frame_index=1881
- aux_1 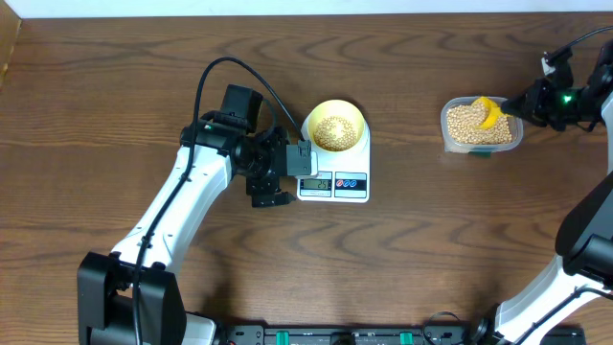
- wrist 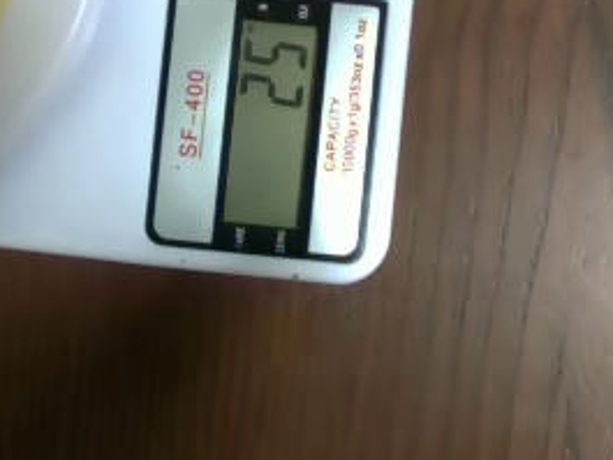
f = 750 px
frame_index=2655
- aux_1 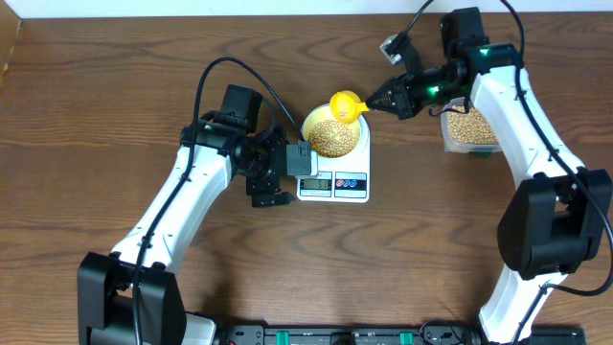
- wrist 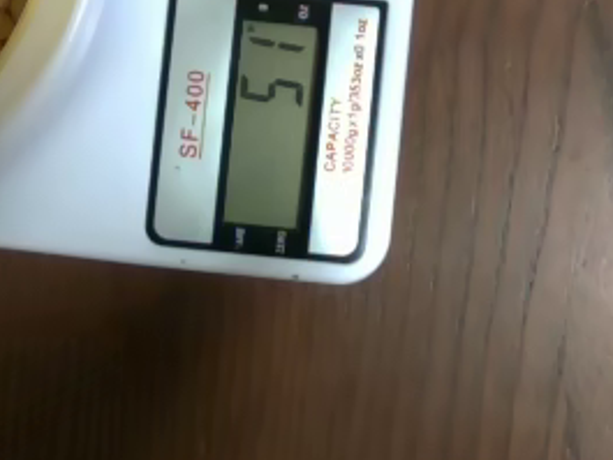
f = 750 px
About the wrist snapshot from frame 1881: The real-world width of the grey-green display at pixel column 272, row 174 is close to 2.0 centimeters.
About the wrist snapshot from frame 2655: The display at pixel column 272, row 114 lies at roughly 19.5 centimeters from the camera.
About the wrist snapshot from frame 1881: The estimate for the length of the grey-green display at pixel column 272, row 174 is 5.4 centimeters.
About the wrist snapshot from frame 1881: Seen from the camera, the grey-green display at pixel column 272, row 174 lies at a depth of 19.4 centimeters.
